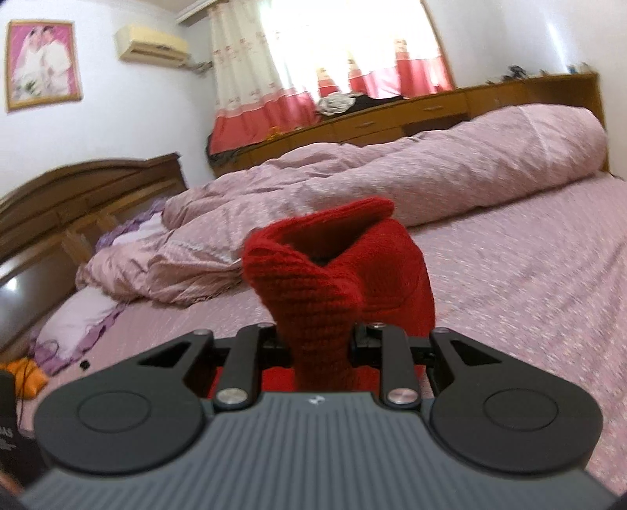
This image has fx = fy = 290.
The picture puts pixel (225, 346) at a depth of 8.9 cm.
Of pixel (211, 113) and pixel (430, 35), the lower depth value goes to pixel (430, 35).
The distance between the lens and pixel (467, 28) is 188.6 cm.
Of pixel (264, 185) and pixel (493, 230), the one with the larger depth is pixel (264, 185).
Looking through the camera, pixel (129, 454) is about 3.3 cm away.
